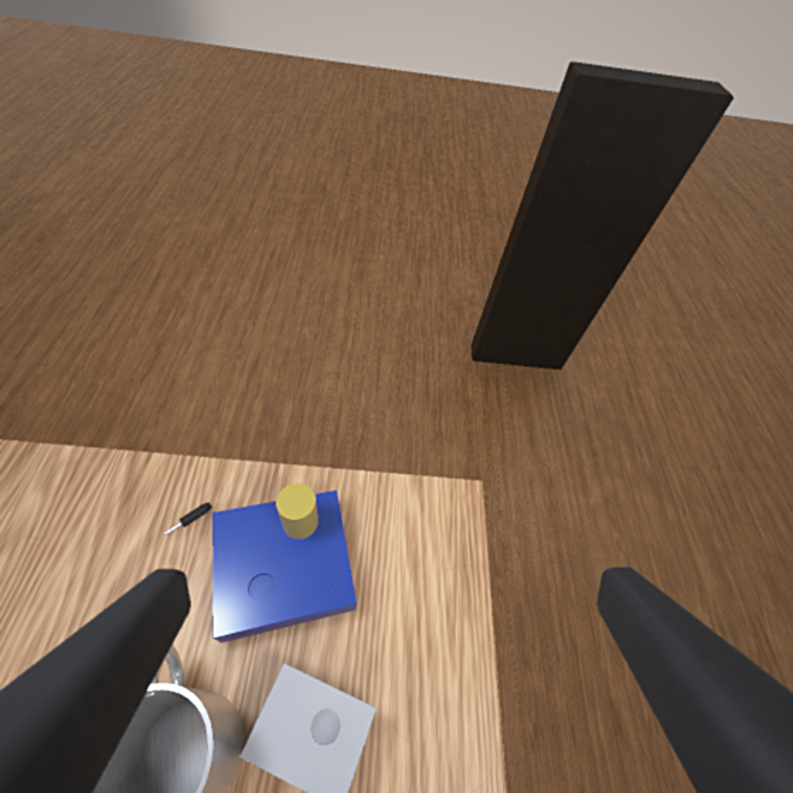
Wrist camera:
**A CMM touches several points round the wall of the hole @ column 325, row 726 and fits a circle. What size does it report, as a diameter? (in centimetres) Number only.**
2.3

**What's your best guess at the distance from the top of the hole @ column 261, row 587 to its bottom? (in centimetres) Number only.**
0.4

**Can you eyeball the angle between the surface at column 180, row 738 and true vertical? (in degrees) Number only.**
90

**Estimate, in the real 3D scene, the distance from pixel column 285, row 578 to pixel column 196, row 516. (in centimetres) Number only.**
12.5

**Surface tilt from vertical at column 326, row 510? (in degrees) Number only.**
89

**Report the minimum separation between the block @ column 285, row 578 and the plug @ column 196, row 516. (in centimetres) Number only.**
1.7

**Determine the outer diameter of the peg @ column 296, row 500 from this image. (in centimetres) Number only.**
3.5

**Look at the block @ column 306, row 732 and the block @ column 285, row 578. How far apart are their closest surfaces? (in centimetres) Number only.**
3.3

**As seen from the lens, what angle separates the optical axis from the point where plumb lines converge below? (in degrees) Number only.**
36

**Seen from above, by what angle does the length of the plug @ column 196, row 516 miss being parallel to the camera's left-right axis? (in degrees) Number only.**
42

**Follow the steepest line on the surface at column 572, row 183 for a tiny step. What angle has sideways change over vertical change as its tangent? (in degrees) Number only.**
0

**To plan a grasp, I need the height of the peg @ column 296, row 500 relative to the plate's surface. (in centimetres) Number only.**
5.4

